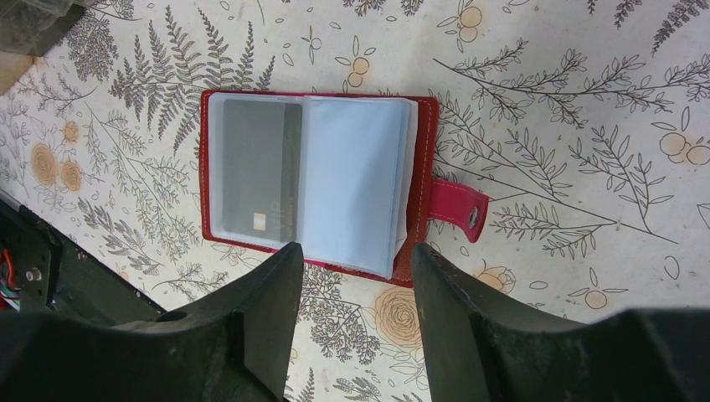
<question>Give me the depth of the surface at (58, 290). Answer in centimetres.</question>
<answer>The surface at (58, 290) sits about 35.6 centimetres away.</answer>
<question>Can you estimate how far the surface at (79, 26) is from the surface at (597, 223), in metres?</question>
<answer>Roughly 0.386 metres in a straight line.</answer>
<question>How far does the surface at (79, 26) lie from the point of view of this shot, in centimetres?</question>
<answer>28.6 centimetres.</answer>
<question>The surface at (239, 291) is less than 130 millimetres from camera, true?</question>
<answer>Yes.</answer>
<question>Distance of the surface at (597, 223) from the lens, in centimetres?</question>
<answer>About 16.8 centimetres.</answer>
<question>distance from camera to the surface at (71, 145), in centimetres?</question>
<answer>I'd say 31.3 centimetres.</answer>
